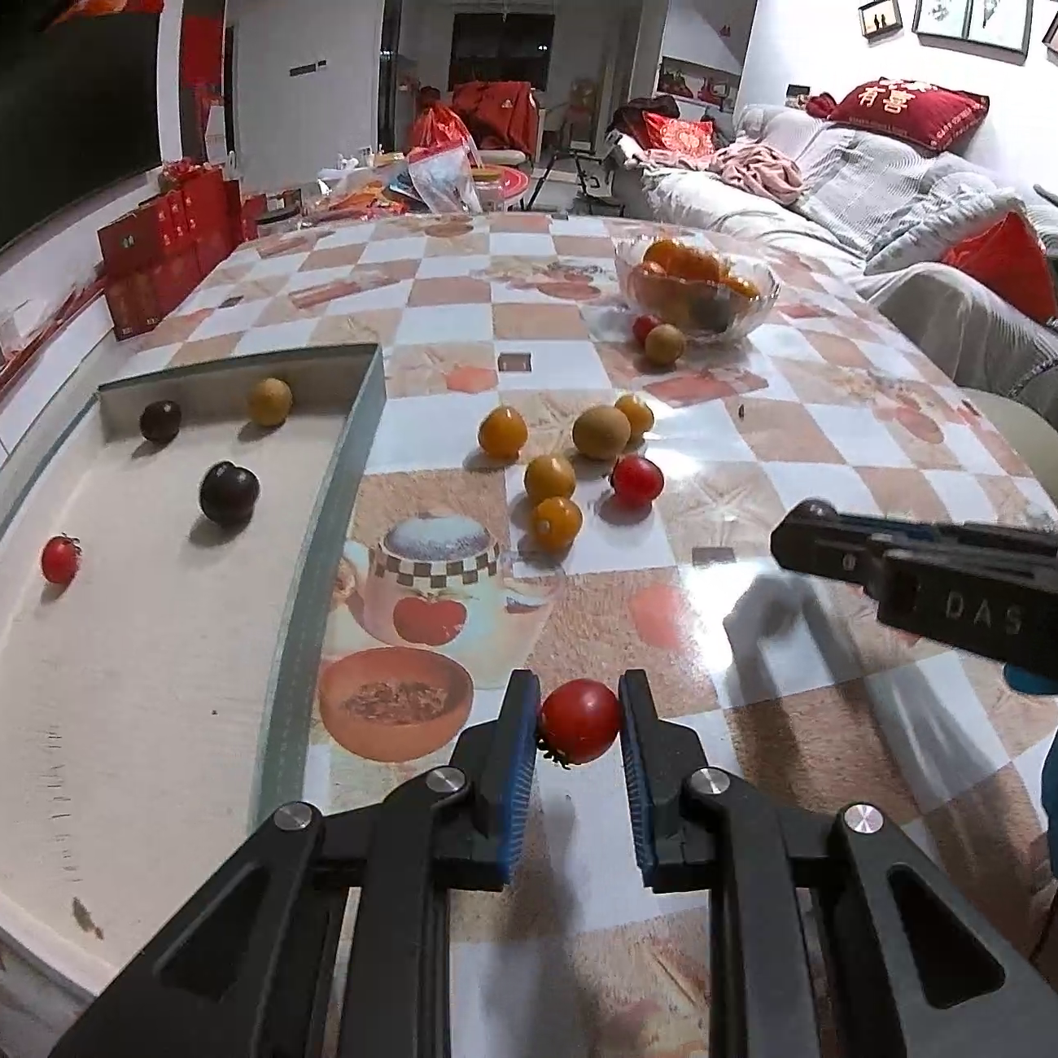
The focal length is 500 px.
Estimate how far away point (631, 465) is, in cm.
21.0
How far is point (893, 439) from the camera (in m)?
0.292
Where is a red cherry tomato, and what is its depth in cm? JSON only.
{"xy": [579, 719], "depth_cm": 10.7}
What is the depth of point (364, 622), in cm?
16.7
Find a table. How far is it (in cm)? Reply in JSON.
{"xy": [819, 456], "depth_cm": 26.4}
